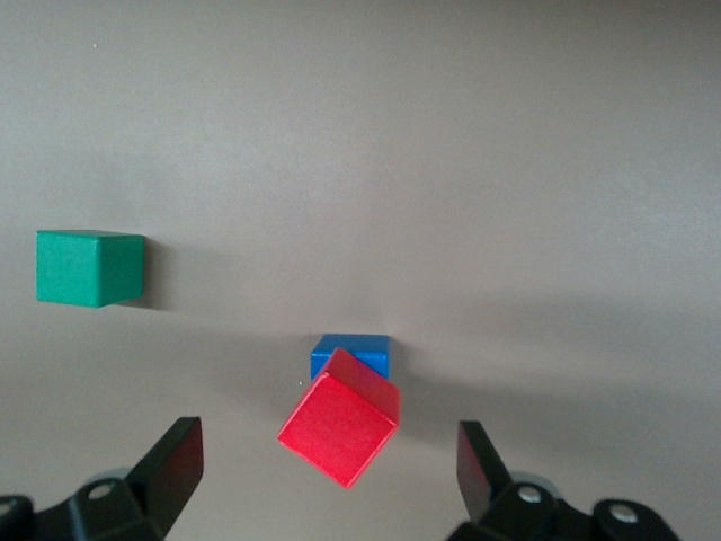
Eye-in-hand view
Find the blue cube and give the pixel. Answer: (x=352, y=352)
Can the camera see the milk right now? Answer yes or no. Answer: no
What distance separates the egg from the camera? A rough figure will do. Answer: egg not found
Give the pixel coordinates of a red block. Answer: (x=340, y=428)
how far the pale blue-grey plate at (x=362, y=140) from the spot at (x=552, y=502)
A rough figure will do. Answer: no pale blue-grey plate in view
